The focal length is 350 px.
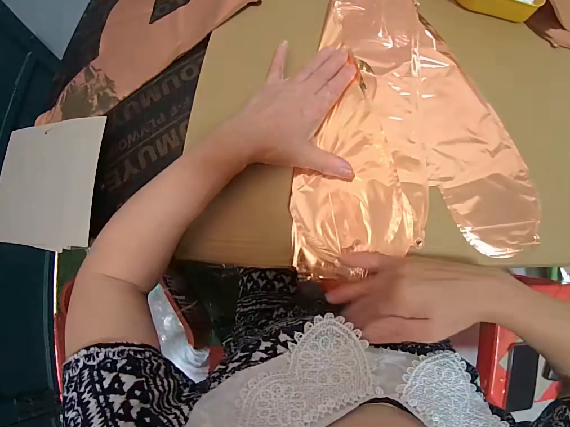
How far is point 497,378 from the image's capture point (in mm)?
580

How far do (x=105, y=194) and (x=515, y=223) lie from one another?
0.501 meters

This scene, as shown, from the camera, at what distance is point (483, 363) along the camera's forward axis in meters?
0.617

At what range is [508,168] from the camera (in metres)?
0.329

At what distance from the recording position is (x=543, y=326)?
231mm

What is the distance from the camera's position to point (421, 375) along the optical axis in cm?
24.4

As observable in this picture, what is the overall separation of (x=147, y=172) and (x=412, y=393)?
376 millimetres

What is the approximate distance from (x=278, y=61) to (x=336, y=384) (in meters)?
0.344

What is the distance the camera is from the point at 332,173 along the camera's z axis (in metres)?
0.354

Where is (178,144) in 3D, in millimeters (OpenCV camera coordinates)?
(-132, -82, 403)

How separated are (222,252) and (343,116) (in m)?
0.202

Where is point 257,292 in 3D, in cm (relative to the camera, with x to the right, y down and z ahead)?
(-4.7, 13.1, 56.2)

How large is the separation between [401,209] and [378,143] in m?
0.078

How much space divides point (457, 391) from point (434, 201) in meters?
0.195

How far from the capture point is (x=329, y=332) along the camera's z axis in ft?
0.891

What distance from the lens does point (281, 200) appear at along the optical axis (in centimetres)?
36.3

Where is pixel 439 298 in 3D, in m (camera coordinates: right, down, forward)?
(0.121, 0.069, 0.250)

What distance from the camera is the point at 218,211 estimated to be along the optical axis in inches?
15.05
